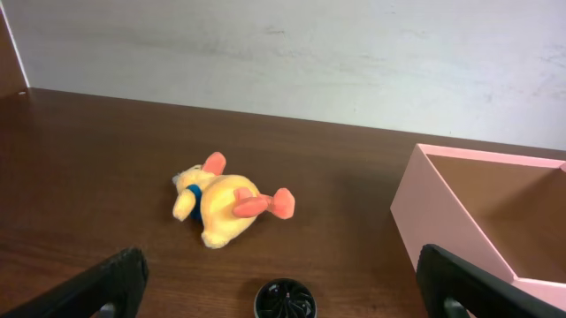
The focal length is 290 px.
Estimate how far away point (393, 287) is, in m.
0.288
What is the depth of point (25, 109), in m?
0.529
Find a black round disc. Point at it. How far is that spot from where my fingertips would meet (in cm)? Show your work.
Where the fingertips would meet: at (278, 261), depth ~ 9.5 cm
Black round disc: at (284, 299), depth ~ 24.1 cm
Ahead = object depth - fingertip depth = 24.1 - 9.5 = 14.6 cm
Right of the fingertips ~ 0.3 cm
Down from the fingertips ~ 8.4 cm
Total distance = sqrt(ahead**2 + right**2 + down**2) = sqrt(14.6**2 + 0.3**2 + 8.4**2) = 16.8 cm
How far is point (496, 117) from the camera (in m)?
0.603
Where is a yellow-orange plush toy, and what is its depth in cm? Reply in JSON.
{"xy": [221, 199], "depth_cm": 29.5}
